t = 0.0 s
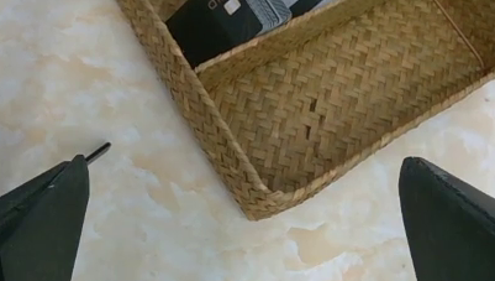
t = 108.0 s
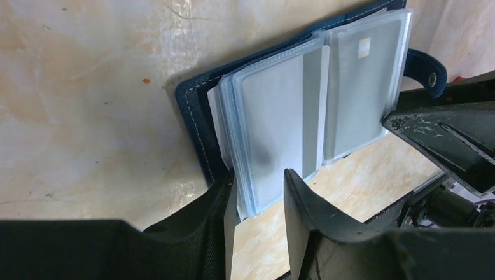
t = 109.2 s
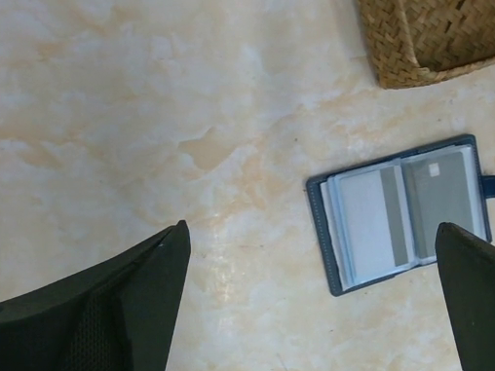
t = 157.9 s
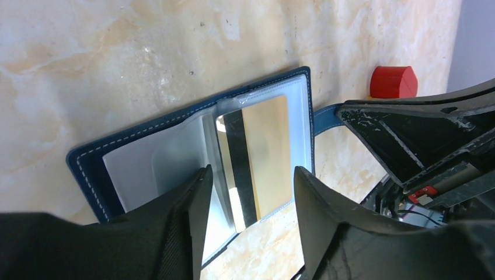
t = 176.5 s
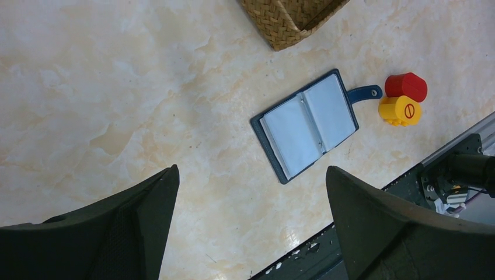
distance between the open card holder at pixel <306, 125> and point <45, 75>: 29.7 cm
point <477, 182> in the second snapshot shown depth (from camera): 17.9 cm
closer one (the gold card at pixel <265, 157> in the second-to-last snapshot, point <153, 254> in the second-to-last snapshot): point <153, 254> in the second-to-last snapshot
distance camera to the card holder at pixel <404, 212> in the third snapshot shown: 33.8 cm
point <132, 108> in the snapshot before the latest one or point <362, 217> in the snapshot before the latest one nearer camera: point <362, 217> in the snapshot before the latest one
